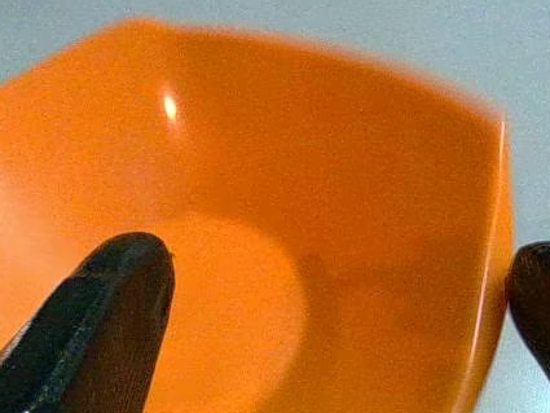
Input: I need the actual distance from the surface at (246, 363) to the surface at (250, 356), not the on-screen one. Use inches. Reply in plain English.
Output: In the real scene, the surface at (246, 363) and the surface at (250, 356) are separated by 0.1 in, point to point.
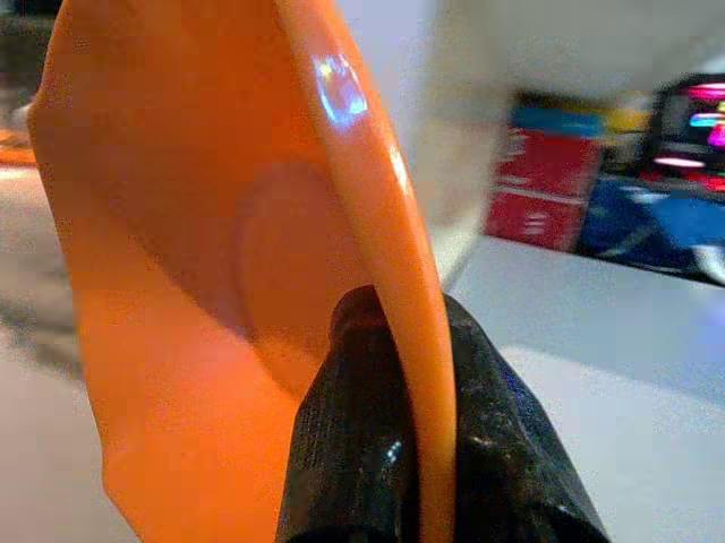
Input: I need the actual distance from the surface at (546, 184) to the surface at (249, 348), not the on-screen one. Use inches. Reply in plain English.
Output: In the real scene, the surface at (546, 184) and the surface at (249, 348) are separated by 32.3 in, point to point.
